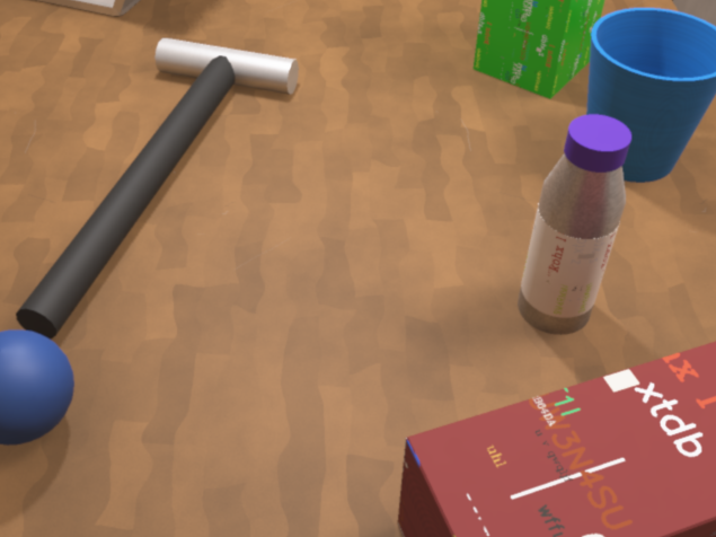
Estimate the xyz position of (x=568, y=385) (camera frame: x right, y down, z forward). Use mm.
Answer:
(115, 64, 458)

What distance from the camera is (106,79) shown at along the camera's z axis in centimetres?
66.3

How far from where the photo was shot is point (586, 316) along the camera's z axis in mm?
481

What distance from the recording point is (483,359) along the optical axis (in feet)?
1.542

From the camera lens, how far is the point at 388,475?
0.418m

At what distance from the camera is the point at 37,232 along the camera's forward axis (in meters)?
0.537

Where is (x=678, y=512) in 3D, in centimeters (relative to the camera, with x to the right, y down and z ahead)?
(12.3, 9.4, 32.4)

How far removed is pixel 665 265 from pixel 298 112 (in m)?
0.287

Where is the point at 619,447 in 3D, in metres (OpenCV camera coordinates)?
(0.107, 0.073, 0.344)

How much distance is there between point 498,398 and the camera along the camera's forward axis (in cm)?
45.1

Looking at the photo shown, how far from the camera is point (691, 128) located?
549 millimetres

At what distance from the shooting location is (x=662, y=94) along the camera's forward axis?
51.6cm

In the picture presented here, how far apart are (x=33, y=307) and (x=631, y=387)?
0.313m

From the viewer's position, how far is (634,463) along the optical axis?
13.35 inches

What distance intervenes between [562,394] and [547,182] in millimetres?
122
